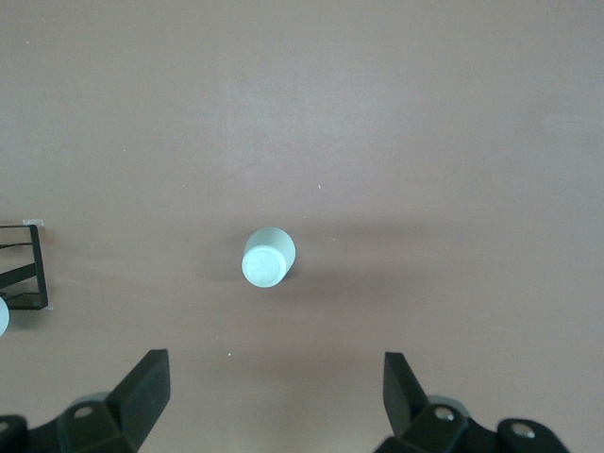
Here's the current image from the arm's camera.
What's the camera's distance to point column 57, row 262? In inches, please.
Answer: about 21.8in
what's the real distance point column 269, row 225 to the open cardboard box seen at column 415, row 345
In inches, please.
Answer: not in view
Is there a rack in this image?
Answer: yes
